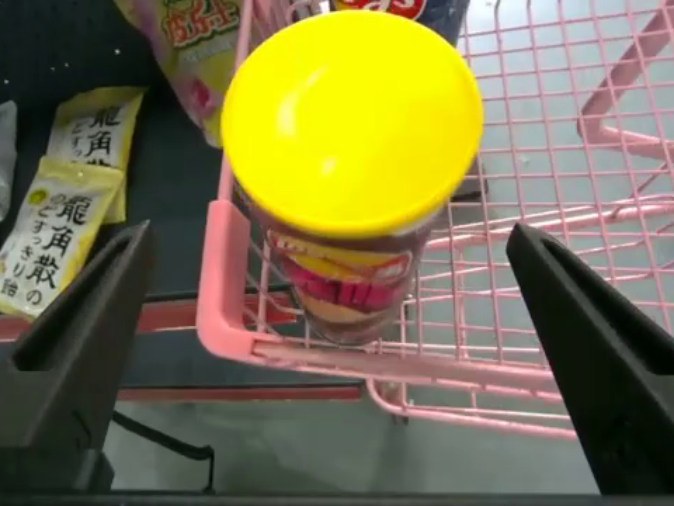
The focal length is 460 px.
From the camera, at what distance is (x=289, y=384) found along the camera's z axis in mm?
797

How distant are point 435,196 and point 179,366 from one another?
2.743 ft

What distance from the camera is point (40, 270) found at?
0.475 meters

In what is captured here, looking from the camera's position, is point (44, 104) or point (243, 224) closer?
point (243, 224)

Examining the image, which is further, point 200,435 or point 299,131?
point 200,435

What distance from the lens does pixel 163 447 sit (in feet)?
3.018

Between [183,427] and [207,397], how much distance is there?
0.141 metres

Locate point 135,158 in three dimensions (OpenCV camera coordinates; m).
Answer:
(-0.241, -0.113, 0.530)

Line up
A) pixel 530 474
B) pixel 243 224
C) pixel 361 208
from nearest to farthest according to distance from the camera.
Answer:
pixel 361 208 < pixel 243 224 < pixel 530 474

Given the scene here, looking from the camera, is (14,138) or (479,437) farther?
(479,437)

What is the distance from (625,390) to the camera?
0.265 ft

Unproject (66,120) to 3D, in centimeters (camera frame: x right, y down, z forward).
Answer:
(-34.5, -17.0, 55.6)

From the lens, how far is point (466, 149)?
0.379 feet

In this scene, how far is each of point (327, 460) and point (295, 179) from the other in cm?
83.8

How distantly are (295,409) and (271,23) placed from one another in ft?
2.430

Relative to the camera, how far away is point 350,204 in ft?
0.365

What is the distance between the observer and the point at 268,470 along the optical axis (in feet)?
2.828

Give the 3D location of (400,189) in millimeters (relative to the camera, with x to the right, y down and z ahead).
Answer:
(15, -15, 112)

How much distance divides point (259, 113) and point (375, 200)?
0.038 metres

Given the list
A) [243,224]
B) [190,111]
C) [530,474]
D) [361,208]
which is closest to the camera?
[361,208]

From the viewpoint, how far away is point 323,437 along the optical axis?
2.827 ft

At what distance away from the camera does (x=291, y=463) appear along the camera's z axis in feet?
2.815

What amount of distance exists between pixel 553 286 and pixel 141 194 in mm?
494
